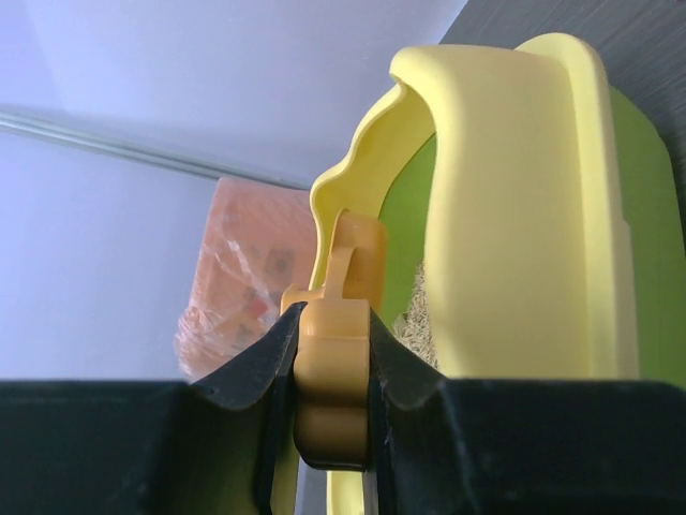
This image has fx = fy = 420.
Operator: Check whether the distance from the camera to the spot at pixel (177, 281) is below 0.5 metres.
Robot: No
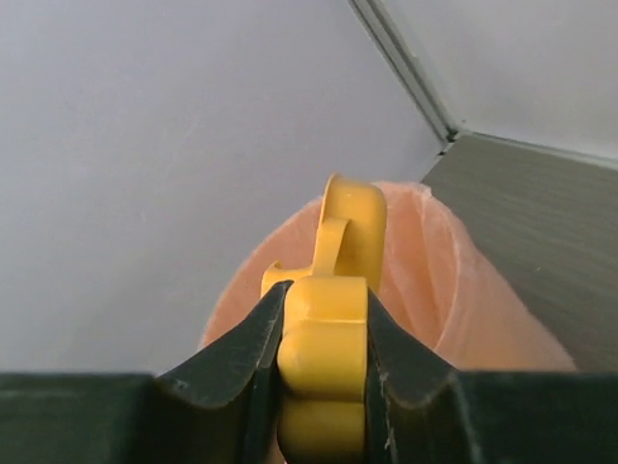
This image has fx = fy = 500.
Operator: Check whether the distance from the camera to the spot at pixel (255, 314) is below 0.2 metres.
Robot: Yes
